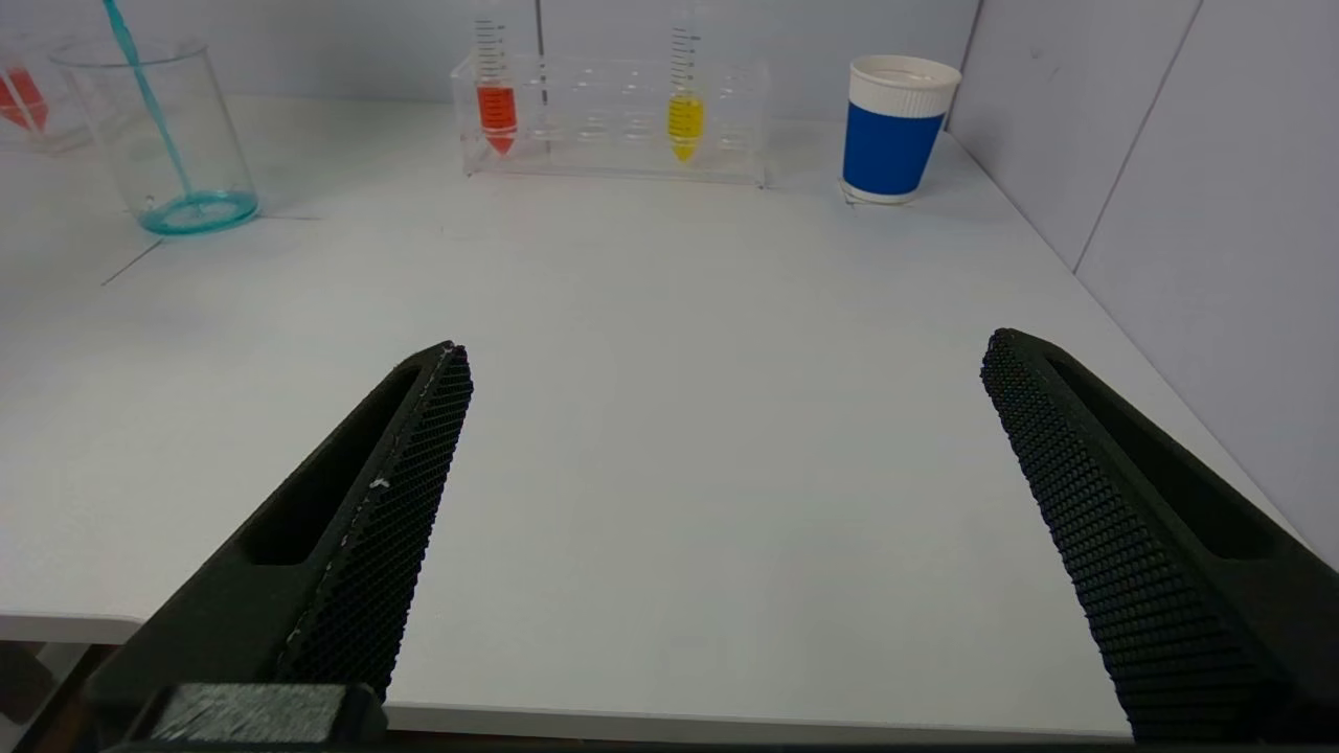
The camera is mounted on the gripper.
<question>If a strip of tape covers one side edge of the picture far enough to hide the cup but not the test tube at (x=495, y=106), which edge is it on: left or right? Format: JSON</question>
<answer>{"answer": "right"}</answer>
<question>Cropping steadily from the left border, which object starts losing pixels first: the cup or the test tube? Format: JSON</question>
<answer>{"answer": "the test tube"}</answer>
